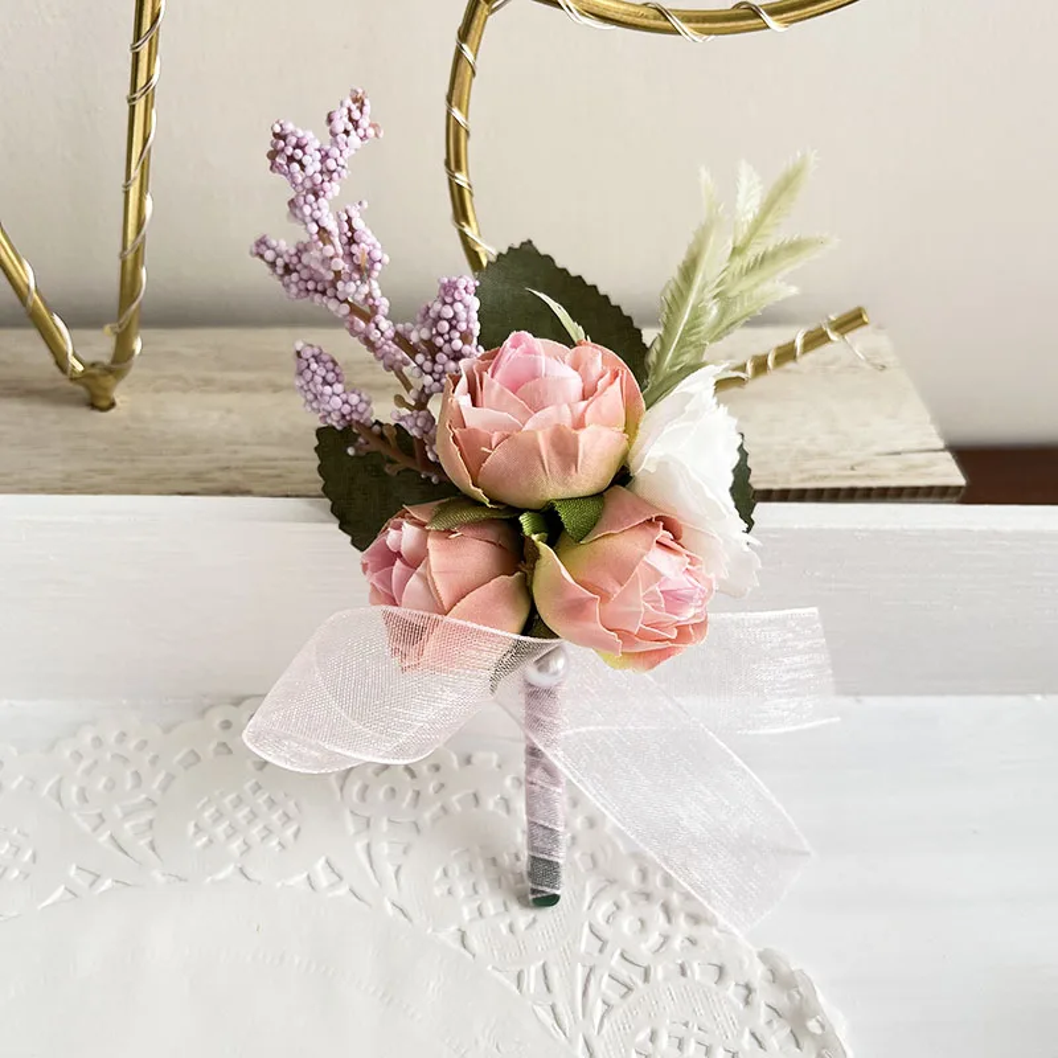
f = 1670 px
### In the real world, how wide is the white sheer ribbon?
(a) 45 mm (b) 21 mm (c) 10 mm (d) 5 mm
(b) 21 mm

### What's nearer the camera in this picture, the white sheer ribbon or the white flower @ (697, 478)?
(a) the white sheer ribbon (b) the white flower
(b) the white flower

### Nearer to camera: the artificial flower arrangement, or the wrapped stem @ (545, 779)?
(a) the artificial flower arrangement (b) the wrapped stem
(a) the artificial flower arrangement

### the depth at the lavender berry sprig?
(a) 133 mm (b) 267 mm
(b) 267 mm

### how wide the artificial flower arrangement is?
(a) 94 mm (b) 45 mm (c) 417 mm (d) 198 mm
(a) 94 mm

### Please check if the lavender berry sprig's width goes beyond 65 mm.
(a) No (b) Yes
(a) No

